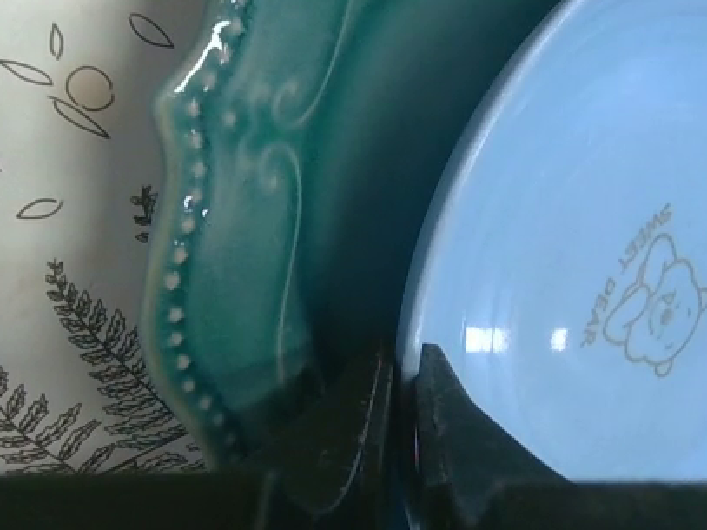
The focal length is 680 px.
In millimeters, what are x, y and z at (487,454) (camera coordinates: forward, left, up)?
(83, -17, -24)

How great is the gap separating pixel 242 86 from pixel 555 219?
87 mm

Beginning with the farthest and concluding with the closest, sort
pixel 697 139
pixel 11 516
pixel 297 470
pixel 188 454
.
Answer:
1. pixel 697 139
2. pixel 188 454
3. pixel 297 470
4. pixel 11 516

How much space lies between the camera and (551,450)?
0.585ft

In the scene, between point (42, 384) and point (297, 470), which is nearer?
point (297, 470)

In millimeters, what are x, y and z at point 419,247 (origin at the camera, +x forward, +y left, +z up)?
(127, -12, 3)

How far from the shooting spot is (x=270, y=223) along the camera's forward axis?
12.0cm

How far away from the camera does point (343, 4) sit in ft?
0.393

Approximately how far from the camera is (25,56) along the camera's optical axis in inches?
4.31

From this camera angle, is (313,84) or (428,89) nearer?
(313,84)

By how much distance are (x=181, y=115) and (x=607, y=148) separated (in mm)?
109

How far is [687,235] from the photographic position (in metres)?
0.188

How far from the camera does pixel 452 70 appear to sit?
14.7cm

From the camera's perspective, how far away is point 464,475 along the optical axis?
0.251ft

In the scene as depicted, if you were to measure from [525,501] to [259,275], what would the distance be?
0.087 m

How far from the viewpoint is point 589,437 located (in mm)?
185

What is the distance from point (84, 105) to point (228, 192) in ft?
0.097

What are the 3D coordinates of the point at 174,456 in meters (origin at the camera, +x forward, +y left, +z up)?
(0.141, 0.036, -0.039)

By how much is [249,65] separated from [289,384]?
59 mm

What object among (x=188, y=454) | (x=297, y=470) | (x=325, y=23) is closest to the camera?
(x=297, y=470)

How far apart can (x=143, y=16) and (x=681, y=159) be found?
14.0 centimetres

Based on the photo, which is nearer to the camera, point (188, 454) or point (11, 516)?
point (11, 516)

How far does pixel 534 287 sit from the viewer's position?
0.163 m
